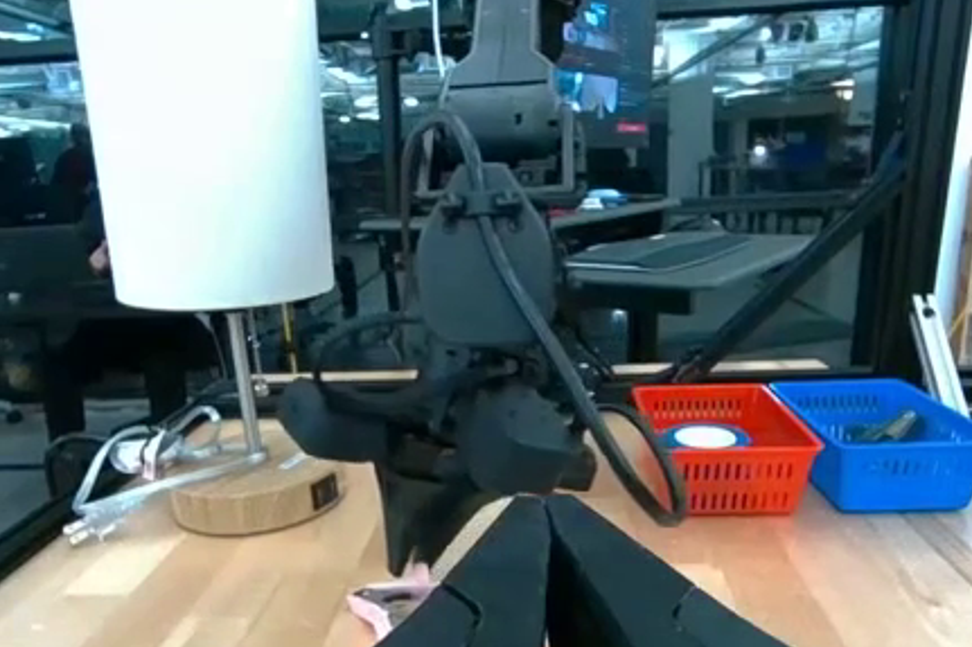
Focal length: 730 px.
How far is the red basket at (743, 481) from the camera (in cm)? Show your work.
Actual span ≈ 10.3 cm
Edge pixels: (670, 450), (819, 450)
Span in the image = 819 - 670 = 149 px
Depth = focal length × actual span / span in the image = 730 × 10.3 / 149 = 50.5 cm
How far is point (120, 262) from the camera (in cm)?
48.5
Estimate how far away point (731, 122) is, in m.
3.151
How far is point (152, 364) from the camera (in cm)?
211.3
